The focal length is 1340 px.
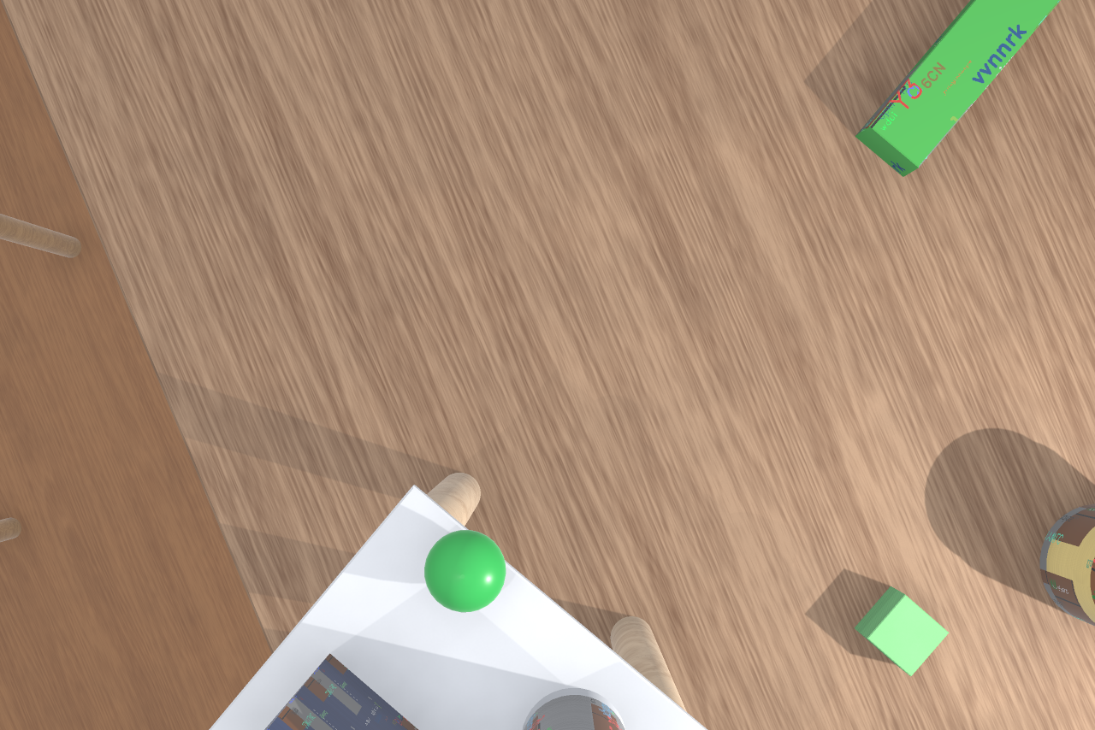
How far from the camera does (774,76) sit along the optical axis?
3.071 feet

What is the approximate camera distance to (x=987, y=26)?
896 millimetres

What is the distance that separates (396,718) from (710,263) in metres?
0.429

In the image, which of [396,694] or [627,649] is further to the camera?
[627,649]

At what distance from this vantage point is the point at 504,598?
0.638 meters

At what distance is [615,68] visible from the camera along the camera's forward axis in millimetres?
936

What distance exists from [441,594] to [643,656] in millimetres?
224

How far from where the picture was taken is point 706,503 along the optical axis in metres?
0.931

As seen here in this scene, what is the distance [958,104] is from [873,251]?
11.3 centimetres

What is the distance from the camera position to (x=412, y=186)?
3.066ft

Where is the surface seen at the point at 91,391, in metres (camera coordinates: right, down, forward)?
(-0.603, 0.035, 1.780)

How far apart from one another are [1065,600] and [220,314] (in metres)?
0.604

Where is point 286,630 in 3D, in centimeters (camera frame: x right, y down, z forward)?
(-18.1, 18.4, 92.9)

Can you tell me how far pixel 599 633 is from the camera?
3.048ft

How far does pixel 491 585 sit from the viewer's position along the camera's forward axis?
0.606 m

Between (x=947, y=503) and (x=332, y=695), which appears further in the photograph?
(x=947, y=503)

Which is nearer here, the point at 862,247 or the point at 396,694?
the point at 396,694

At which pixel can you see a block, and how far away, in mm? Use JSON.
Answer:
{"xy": [901, 630], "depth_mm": 891}
